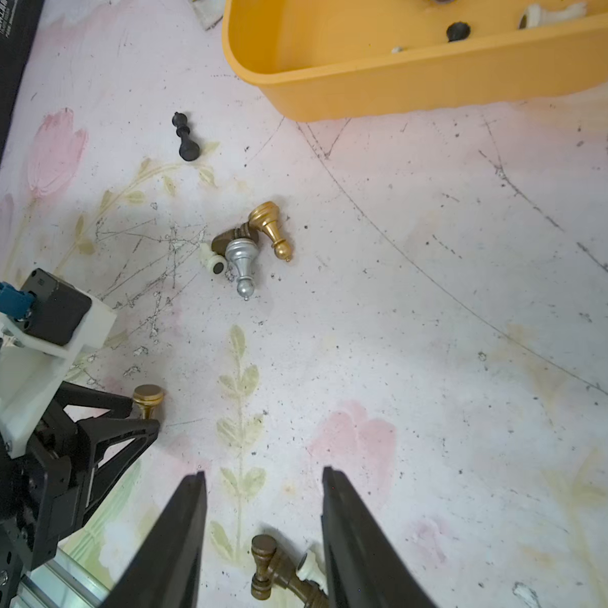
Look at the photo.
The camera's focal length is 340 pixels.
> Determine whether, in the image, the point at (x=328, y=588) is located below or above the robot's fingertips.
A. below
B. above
A
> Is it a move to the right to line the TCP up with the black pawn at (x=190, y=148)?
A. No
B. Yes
A
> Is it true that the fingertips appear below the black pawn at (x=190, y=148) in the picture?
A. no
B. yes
B
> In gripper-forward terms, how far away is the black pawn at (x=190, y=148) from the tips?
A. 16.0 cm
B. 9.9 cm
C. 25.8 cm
C
